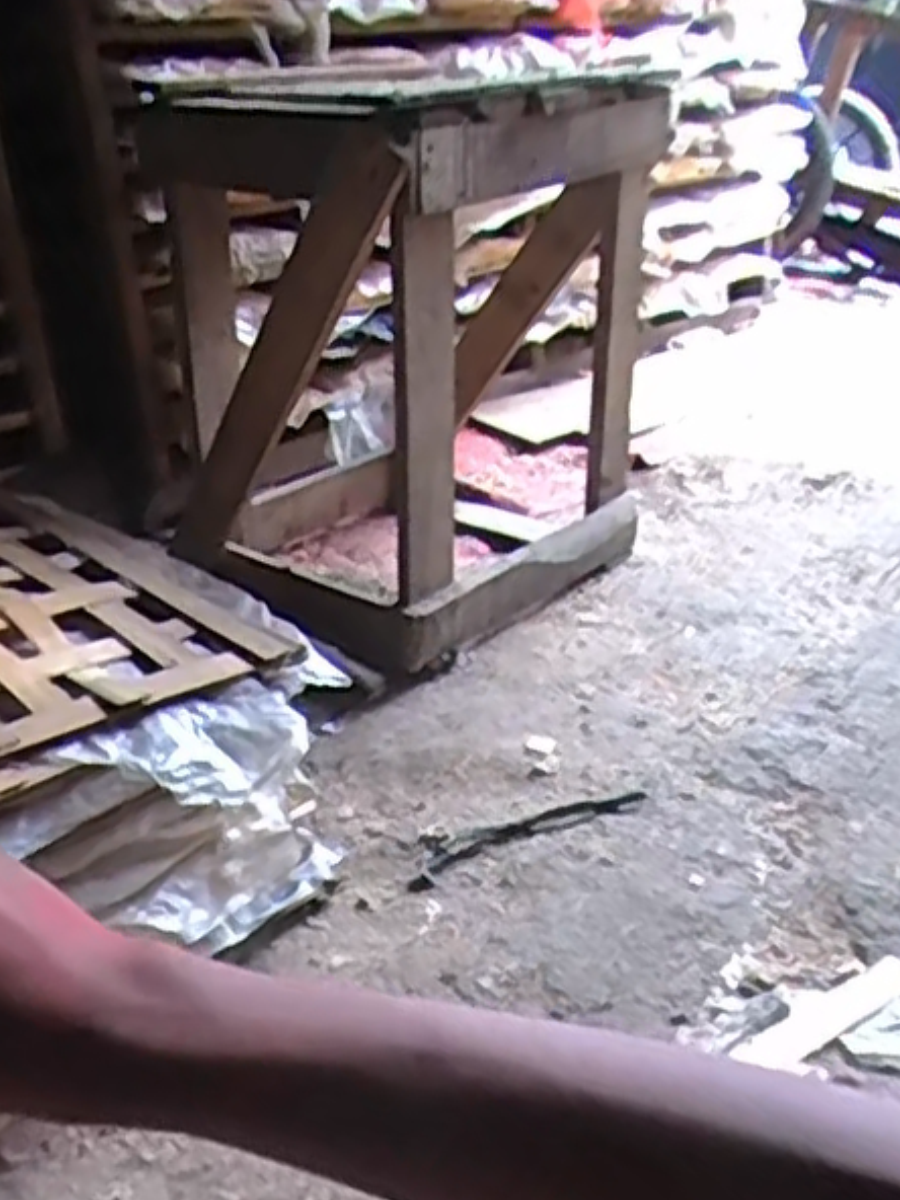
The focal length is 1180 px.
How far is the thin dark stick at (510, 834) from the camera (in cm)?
107.4
